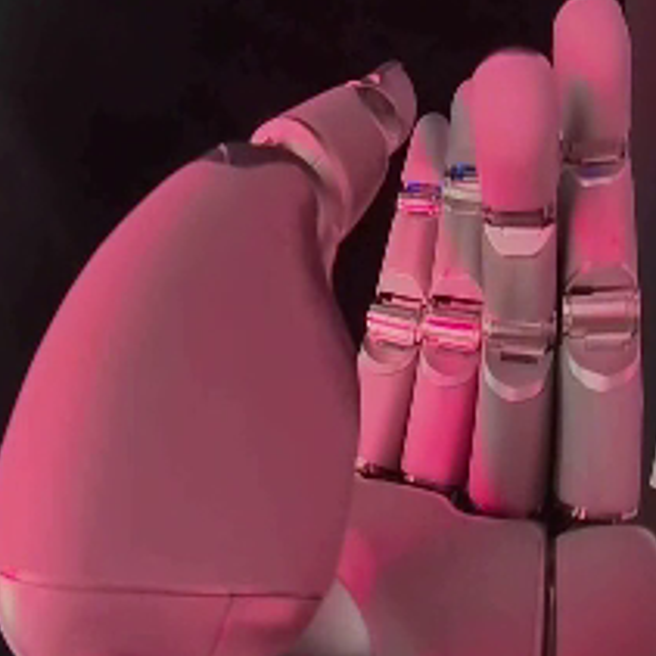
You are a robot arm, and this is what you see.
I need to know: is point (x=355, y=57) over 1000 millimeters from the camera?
no
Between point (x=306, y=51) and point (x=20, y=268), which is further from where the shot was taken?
As for point (x=20, y=268) and point (x=306, y=51), the farther away is point (x=20, y=268).
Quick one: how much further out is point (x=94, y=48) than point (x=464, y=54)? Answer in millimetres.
Along the optical axis, point (x=94, y=48) is offset behind point (x=464, y=54) by 111 millimeters.
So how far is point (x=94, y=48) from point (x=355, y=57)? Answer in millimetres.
A straight line from point (x=94, y=48) to point (x=355, y=57) would be 522 millimeters long.
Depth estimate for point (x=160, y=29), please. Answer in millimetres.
The depth of point (x=160, y=29) is 650 millimeters.
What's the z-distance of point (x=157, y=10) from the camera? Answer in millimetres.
Point (x=157, y=10) has a depth from the camera of 651 millimeters.
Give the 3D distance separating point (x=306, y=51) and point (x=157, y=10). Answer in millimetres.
The distance separating point (x=306, y=51) and point (x=157, y=10) is roughly 312 millimeters.
